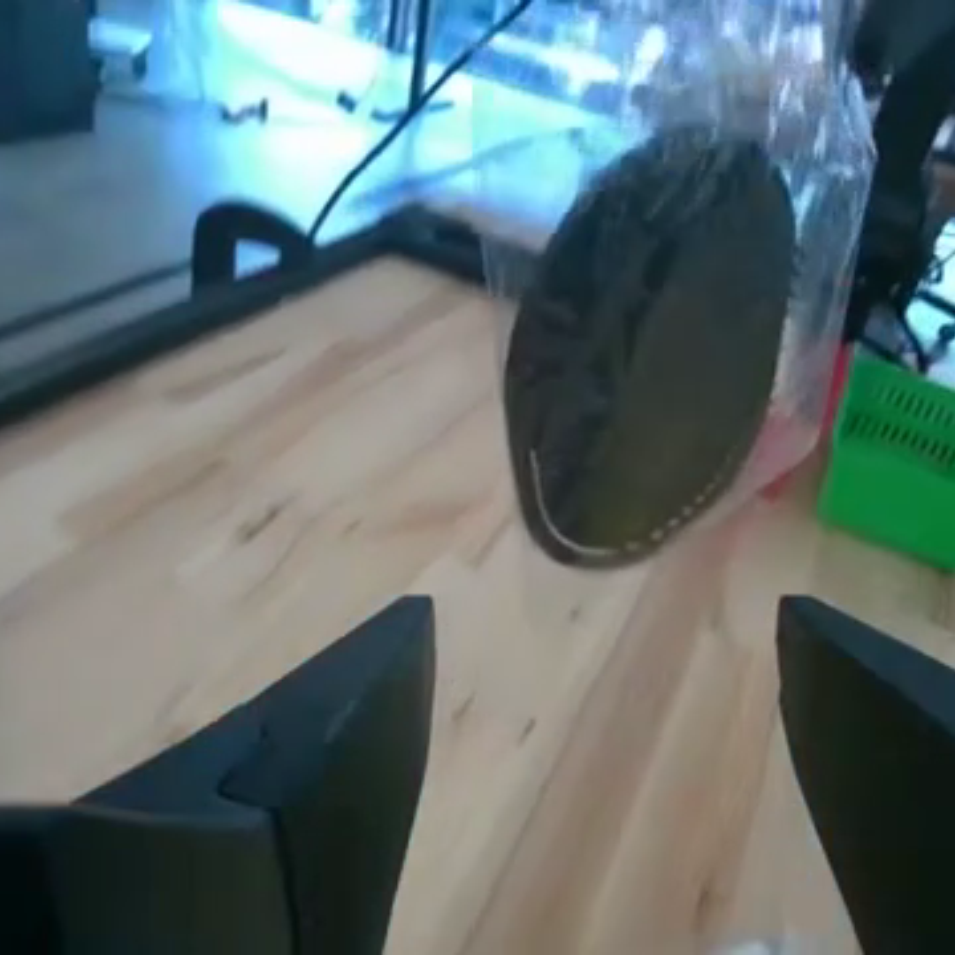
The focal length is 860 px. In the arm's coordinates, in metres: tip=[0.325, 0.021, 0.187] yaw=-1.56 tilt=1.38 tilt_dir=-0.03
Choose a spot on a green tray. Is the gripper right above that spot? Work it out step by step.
Green tray: pixel (927, 489)
Where the gripper would land: below the picture
Error right in the picture ≈ 0.237 m
Error up in the picture ≈ 0.328 m
Picture right, in the arm's axes = (cos(yaw), sin(yaw)) = (cos(-1.56), sin(-1.56)) = (0.011, -1.000)
Picture up, in the arm's axes = (-sin(yaw), cos(yaw)) = (1.000, 0.011)
Move = error right * picture right + error up * picture up = 0.237 * (0.011, -1.000) + 0.328 * (1.000, 0.011) = (0.331, -0.233) m
New position = tip + move = (0.325, 0.021) + (0.331, -0.233) = (0.656, -0.212) m
Length of the move = sqrt(0.331^2 + (-0.233)^2) = 0.405 m
Lined up (within 0.02 m)? 0.405 >= 0.02, so no
